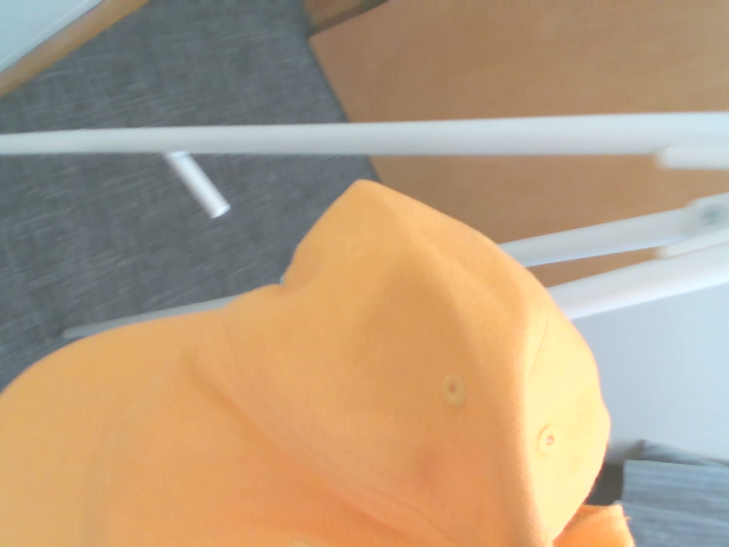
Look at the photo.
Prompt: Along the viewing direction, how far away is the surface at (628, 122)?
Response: Approximately 0.33 m

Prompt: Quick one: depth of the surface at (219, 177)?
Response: Approximately 1.56 m

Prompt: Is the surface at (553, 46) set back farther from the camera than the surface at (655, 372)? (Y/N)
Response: N

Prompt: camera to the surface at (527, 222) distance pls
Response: Approximately 1.81 m

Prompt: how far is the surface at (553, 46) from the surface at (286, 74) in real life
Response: Approximately 0.64 m

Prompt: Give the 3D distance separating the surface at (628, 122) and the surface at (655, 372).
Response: Approximately 1.67 m

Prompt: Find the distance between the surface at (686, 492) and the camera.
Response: Approximately 1.86 m

